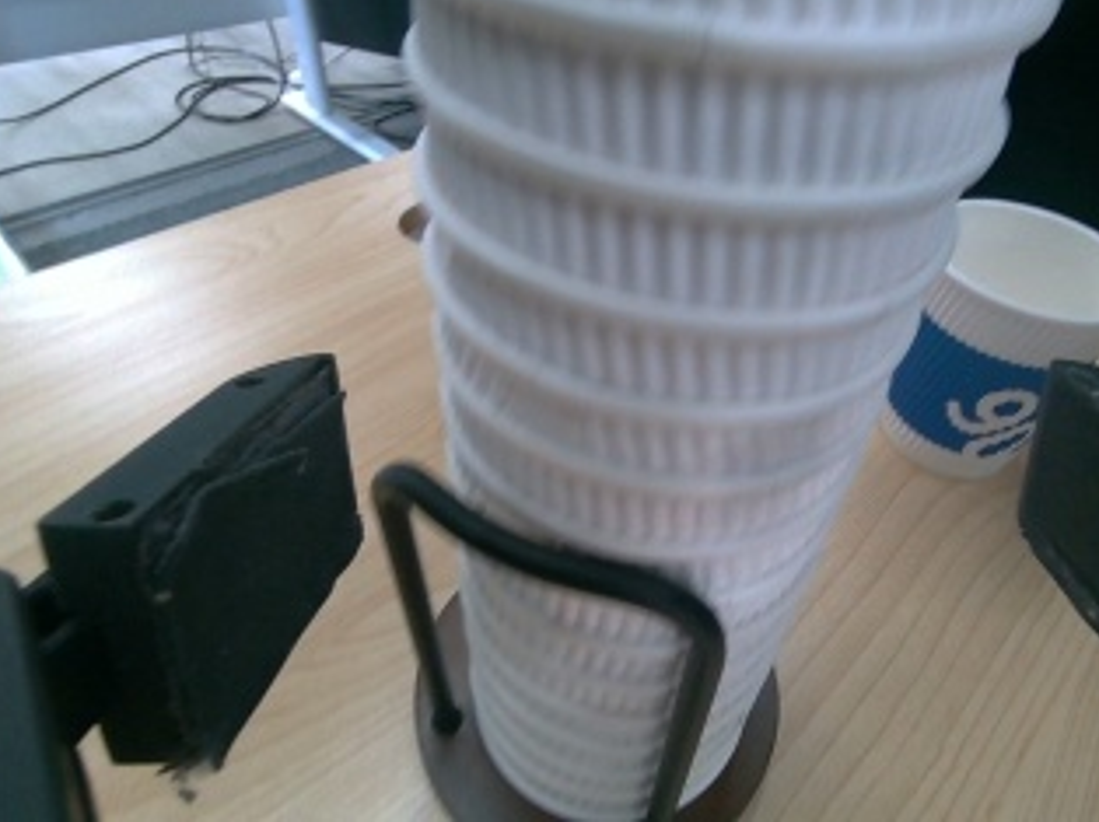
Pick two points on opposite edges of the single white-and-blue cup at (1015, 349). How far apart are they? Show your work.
True size ≈ 10.9 cm
Opposite edges: (964, 476), (1070, 217)
Apparent size = √((1070 − 964)² + (476 − 217)²) = 280 px
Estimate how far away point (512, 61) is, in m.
0.073
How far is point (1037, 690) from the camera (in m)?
0.248
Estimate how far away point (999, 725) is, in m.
0.238
